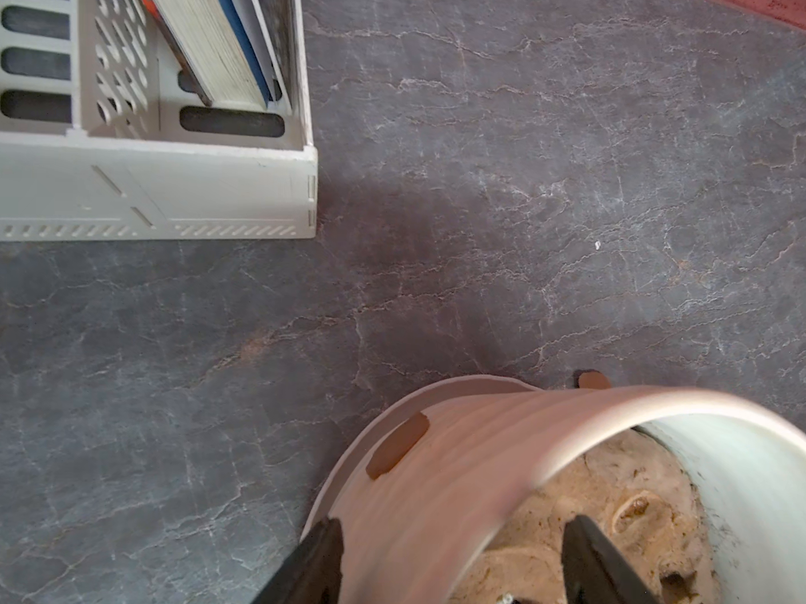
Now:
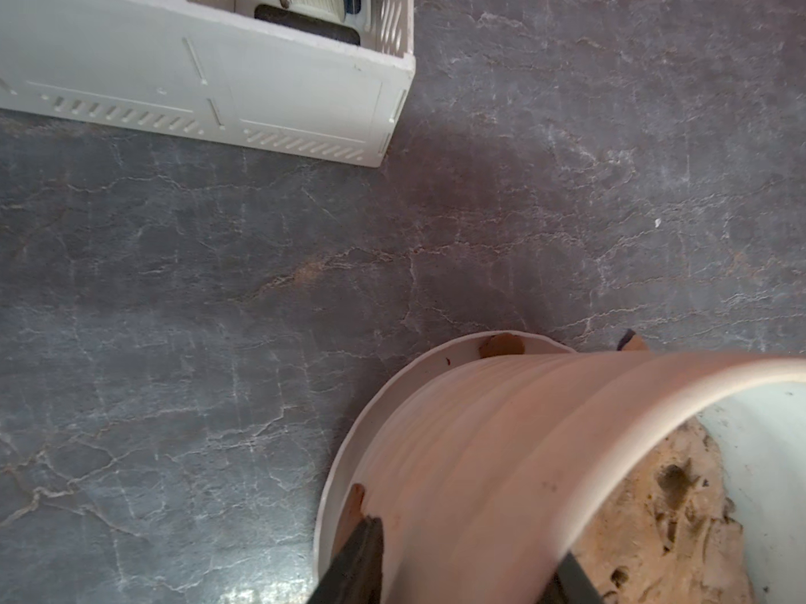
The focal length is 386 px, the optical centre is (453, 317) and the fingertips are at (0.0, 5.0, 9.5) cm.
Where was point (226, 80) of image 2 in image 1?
[144, 191]
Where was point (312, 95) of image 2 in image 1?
[228, 191]
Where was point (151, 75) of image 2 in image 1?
[73, 197]
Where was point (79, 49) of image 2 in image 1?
out of view
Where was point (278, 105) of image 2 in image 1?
[199, 203]
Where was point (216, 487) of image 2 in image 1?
[177, 578]
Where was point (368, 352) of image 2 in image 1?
[321, 417]
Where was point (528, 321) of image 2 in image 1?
[480, 360]
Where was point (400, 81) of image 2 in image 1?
[305, 169]
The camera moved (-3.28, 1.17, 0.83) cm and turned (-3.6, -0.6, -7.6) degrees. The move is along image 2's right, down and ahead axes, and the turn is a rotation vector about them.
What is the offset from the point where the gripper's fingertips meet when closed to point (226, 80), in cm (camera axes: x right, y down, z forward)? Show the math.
Match in image 1: (144, 191)
Lens distortion: small
Without the rotation = (144, 191) rotated by (3.6, 0.6, 7.6) degrees = (164, 124)
Disparity in x = 164 − 226 = -62 px
Pixels from centre = 164 − 453 = -289 px
Depth = (focal length × move right − pixels from centre × move ahead) / disparity = (386 × (-3.28) − (-289) × 0.83) / (-62) = (-1266.08 − (-239.87)) / (-62) = -1026.21 / (-62) = 16.6 cm
Right of the camera ≈ -9.8 cm
Down from the camera ≈ -9.6 cm
From the fingertips = (right, down, depth) − fingertips = (-9.8, -9.6, 16.6) − (0.0, 5.0, 9.5) = (-9.8, -14.6, 7.1) cm
Would closing now pinch that exact spot? no
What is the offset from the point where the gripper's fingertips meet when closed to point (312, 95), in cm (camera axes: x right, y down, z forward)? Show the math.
Match in image 1: (228, 191)
Lens distortion: small
Without the rotation = (228, 191) rotated by (3.6, 0.6, 7.6) degrees = (248, 135)
Disparity in x = 248 − 312 = -64 px
Pixels from centre = 248 − 453 = -205 px
Depth = (focal length × move right − pixels from centre × move ahead) / disparity = (386 × (-3.28) − (-205) × 0.83) / (-64) = (-1266.08 − (-170.15)) / (-64) = -1095.93 / (-64) = 17.1 cm
Right of the camera ≈ -6.3 cm
Down from the camera ≈ -9.2 cm
From the fingertips = (right, down, depth) − fingertips = (-6.3, -9.2, 17.1) − (0.0, 5.0, 9.5) = (-6.3, -14.2, 7.6) cm
Would closing now pinch that exact spot? no
